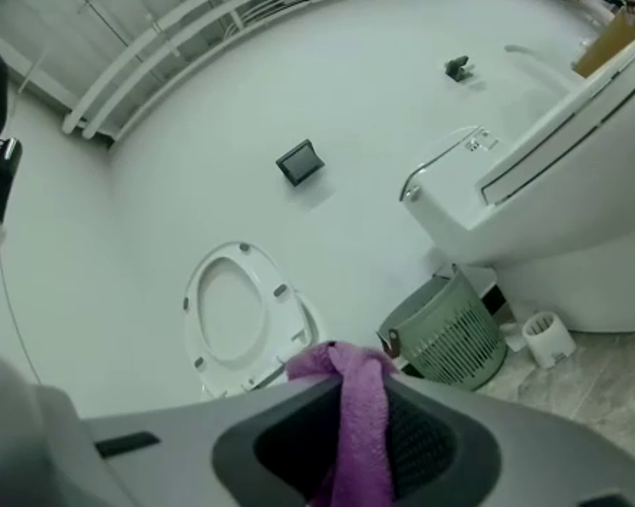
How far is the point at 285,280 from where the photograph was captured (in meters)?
0.518

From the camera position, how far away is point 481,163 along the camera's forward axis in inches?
19.73

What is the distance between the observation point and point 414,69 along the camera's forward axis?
3.239 feet

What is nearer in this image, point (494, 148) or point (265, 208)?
point (494, 148)

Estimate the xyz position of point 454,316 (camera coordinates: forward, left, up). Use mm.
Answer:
(463, -343, -160)

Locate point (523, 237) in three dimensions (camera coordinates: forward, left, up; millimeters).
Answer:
(302, -389, 38)

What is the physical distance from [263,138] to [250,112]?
237 millimetres

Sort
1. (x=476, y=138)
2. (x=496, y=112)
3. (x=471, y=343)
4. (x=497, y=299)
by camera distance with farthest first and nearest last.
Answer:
(x=496, y=112)
(x=497, y=299)
(x=476, y=138)
(x=471, y=343)

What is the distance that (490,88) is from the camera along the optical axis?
875mm

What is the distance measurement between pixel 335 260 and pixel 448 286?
1.593 feet

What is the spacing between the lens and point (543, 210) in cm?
23.1

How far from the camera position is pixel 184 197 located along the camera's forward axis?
113.1cm

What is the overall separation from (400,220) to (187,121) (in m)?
1.473

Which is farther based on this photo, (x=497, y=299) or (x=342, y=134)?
(x=342, y=134)

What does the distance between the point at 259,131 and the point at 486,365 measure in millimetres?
1393

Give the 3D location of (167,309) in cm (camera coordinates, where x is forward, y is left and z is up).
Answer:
(104.0, 79.4, -27.6)

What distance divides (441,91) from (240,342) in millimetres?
1482

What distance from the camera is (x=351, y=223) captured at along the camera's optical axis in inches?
35.53

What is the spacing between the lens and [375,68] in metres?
1.035

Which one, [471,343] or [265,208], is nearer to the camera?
[471,343]

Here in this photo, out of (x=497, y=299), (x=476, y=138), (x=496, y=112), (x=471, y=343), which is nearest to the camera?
(x=471, y=343)

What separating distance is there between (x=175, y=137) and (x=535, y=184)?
1.750 metres

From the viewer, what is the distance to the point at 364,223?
89.0 centimetres
